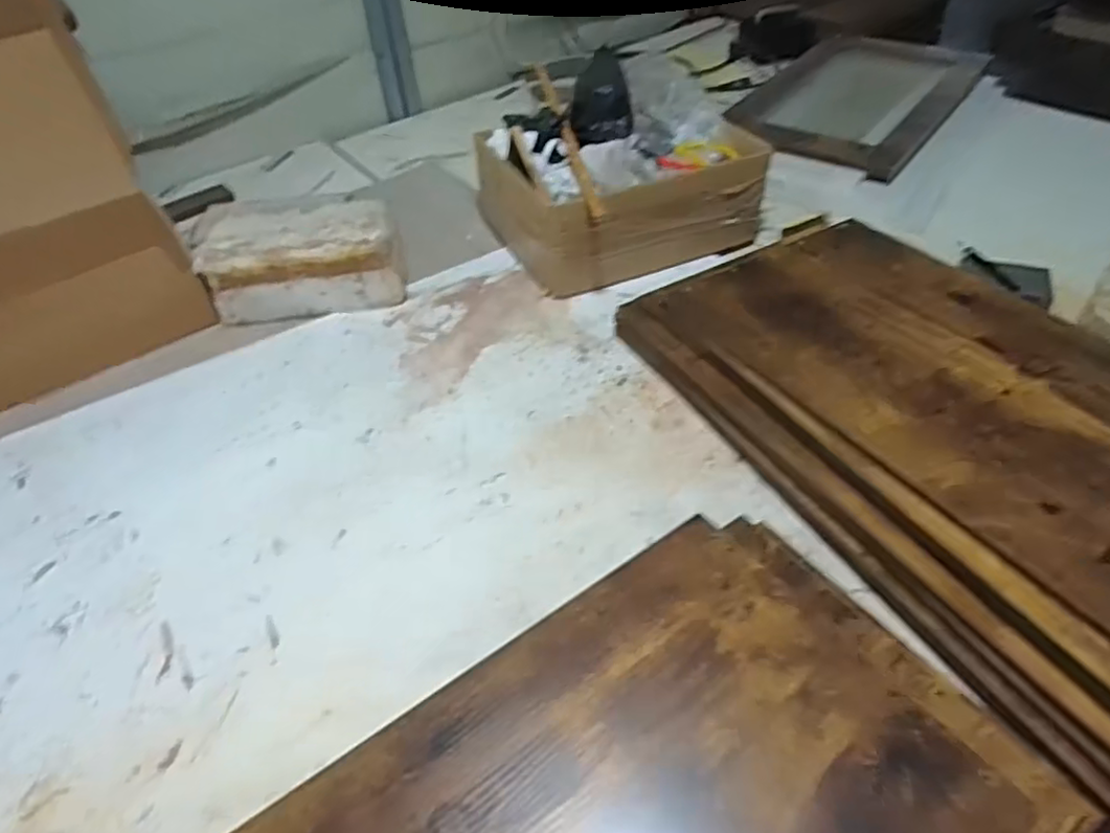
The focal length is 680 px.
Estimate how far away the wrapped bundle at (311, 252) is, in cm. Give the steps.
Edges: (193, 268), (400, 245)
Physical size ≈ 25.6 cm
Size in pixels = √((400 − 193)² + (268 − 245)²) = 208 px
Distance = focal length × physical size / size in pixels = 680 × 25.6 / 208 = 83.7 cm
